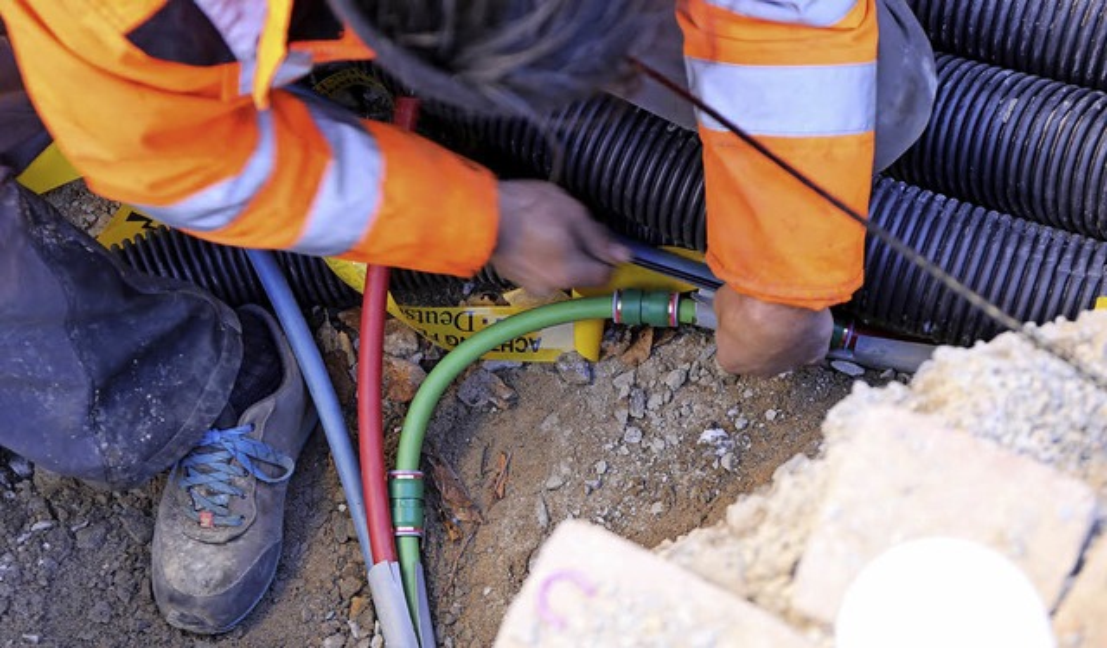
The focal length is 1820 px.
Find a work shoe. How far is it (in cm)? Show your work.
Location: (230, 496)
Edges: (189, 628), (282, 334)
Span in pixels = √((282 - 189)² + (628 - 334)²) = 308 px
Real span ≈ 27.2 cm
Distance = focal length · real span / span in pixels = 1820 · 27.2 / 308 = 160.7 cm
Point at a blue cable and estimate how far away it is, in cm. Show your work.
Location: (319, 389)
Edges: (263, 251), (371, 565)
Span in pixels = √((371 - 263)² + (565 - 251)²) = 332 px
Real span ≈ 29.9 cm
Distance = focal length · real span / span in pixels = 1820 · 29.9 / 332 = 163.9 cm
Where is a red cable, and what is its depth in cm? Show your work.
Location: (376, 387)
Edges: (376, 560), (400, 97)
Span in pixels = √((400 - 376)² + (560 - 97)²) = 464 px
Real span ≈ 40.4 cm
Distance = focal length · real span / span in pixels = 1820 · 40.4 / 464 = 158.5 cm
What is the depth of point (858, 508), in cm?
110.8
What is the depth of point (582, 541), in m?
1.116
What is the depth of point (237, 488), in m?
1.607
